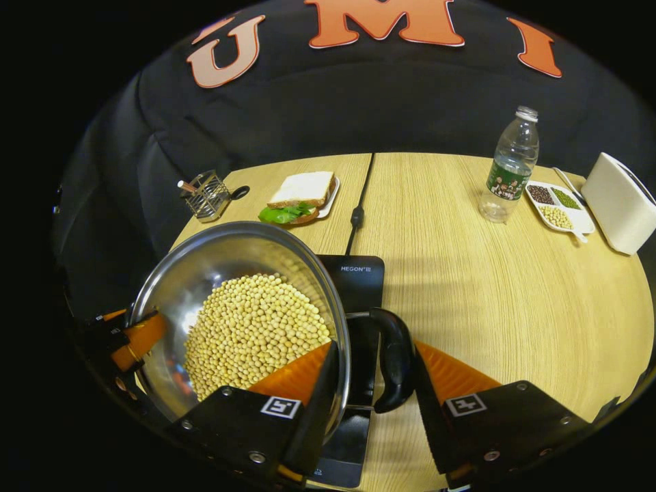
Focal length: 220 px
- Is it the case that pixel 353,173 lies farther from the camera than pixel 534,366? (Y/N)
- Y
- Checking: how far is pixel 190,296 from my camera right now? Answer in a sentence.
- The distance from the camera to pixel 190,296 comes out to 22.3 cm.
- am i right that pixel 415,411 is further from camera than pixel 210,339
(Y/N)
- N
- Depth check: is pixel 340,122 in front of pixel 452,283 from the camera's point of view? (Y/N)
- N
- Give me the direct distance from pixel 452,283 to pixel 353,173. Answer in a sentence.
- The distance of pixel 452,283 from pixel 353,173 is about 29.5 cm.
